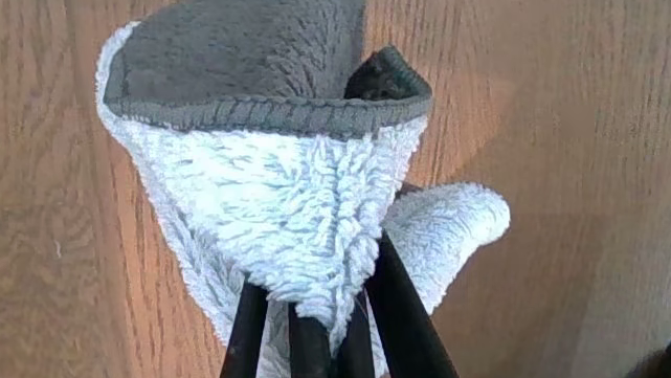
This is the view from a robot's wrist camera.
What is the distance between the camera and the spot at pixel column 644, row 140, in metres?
about 0.505m
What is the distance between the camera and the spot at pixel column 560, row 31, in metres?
about 0.471m
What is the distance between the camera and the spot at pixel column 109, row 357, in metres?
about 0.530m
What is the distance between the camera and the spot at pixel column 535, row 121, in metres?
about 0.493m
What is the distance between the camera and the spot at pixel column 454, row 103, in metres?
about 0.483m
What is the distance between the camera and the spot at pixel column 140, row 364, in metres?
about 0.536m
